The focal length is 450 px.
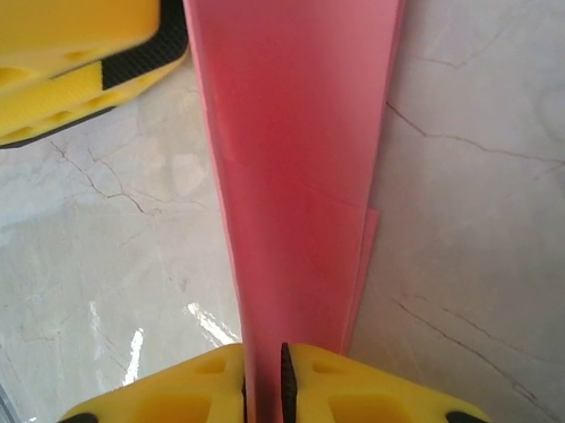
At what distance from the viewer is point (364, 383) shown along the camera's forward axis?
0.239 ft

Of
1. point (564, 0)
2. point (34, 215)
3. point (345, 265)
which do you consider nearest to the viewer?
point (564, 0)

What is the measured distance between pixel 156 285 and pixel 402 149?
0.284ft

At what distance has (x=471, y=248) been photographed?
0.076m

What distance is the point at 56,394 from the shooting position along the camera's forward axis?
7.50 inches

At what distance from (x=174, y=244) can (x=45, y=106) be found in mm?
50

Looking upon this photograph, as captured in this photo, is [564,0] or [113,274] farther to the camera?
[113,274]

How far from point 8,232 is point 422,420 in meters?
0.205

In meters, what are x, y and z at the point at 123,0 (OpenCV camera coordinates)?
(-0.025, -0.033, 0.068)

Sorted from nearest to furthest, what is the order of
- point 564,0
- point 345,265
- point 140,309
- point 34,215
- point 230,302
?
point 564,0 → point 345,265 → point 230,302 → point 140,309 → point 34,215

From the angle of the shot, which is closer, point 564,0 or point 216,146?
point 564,0

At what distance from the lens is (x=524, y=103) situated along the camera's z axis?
0.069 metres

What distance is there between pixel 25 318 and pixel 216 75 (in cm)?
17.2

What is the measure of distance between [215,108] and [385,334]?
0.058 m

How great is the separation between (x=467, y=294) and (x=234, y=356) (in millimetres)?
42

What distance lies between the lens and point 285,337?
95 mm

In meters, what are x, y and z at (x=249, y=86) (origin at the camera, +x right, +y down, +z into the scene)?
(-0.007, -0.026, 0.092)

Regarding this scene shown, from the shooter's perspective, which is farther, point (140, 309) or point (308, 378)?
point (140, 309)

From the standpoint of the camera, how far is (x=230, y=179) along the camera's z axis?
9.5 centimetres

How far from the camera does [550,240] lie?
6.9 centimetres

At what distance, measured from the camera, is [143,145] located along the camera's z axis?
0.425 feet

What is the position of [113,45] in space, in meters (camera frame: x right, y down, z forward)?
(-0.028, -0.027, 0.071)

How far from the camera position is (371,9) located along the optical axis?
7.9 centimetres
